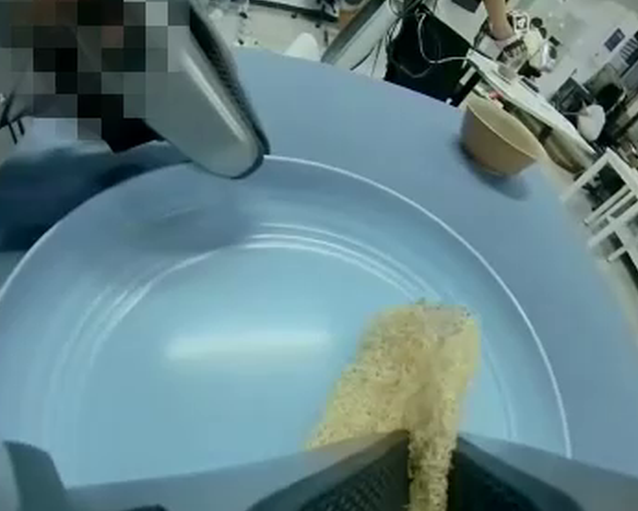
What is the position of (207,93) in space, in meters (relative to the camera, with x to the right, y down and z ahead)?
(-0.047, -0.063, 0.108)

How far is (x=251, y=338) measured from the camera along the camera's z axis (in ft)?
0.42

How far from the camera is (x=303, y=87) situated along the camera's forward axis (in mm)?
290

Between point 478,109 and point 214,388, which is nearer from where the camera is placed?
point 214,388

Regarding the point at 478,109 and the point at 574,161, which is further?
the point at 574,161

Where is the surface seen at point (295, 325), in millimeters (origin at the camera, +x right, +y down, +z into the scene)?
(-12, 32, 133)

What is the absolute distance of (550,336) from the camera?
15.7 centimetres

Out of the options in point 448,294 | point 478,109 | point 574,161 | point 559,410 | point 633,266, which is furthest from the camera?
point 574,161

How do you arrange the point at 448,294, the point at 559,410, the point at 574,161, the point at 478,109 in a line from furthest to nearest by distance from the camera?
the point at 574,161 > the point at 478,109 > the point at 448,294 > the point at 559,410

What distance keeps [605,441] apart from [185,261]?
305mm

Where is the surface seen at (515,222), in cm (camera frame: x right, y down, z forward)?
(19.0, -3.9, 23.1)

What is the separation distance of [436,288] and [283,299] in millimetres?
85

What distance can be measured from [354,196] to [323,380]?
0.318 feet

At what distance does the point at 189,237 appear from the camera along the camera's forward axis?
148 mm

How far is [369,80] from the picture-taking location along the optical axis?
13.44 inches

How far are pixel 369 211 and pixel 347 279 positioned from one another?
40mm

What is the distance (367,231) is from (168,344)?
11.3cm

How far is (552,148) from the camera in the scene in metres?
2.74

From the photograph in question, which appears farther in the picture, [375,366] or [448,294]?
[448,294]

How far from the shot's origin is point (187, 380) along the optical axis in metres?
0.11

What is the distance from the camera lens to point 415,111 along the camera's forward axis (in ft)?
1.04

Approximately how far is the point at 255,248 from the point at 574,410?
23.8 centimetres

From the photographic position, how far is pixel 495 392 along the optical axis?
115 mm
